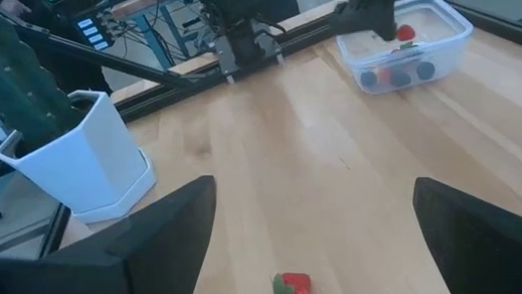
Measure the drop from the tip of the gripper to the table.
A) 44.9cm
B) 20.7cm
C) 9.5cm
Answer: B
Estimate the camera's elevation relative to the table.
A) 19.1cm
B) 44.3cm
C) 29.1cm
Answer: C
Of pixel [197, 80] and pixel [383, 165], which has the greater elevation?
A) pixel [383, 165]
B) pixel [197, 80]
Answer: B
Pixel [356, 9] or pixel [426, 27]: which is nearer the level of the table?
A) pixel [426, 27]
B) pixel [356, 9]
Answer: A
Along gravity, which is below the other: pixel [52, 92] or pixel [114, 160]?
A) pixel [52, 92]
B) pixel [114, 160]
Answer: B
